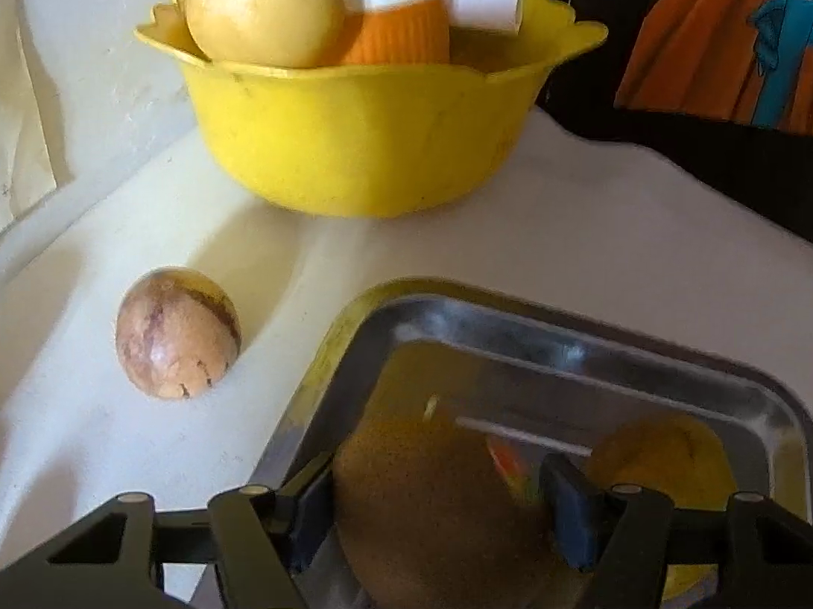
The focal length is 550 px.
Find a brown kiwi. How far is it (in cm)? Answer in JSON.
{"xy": [434, 531], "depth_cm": 11.3}
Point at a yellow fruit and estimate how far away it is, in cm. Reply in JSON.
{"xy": [264, 1], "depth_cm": 14.4}
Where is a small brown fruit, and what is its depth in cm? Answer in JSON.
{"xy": [176, 320], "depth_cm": 16.9}
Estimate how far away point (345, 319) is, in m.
0.210
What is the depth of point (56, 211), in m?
0.230
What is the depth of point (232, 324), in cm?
18.6
